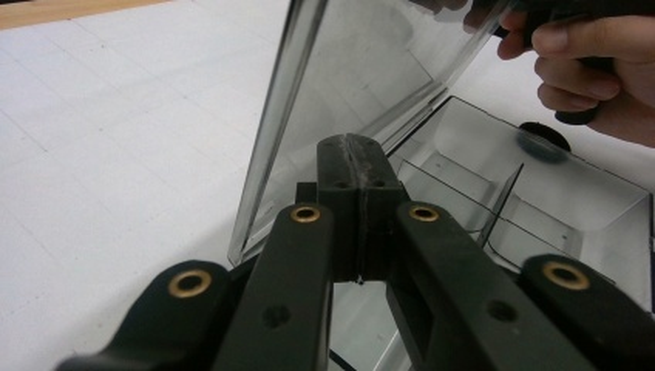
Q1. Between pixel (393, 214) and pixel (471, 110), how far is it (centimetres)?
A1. ~16.6 centimetres

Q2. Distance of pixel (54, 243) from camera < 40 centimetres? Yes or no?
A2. Yes

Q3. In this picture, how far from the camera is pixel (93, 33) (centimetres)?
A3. ~28.3 centimetres

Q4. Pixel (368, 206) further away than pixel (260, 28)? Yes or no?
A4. No

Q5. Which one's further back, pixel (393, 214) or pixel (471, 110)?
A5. Pixel (471, 110)

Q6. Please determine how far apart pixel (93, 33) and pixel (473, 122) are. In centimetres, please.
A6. ~31.5 centimetres

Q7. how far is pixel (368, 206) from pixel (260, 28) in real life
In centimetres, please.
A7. ~32.1 centimetres

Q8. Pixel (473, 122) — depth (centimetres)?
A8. ~22.2 centimetres

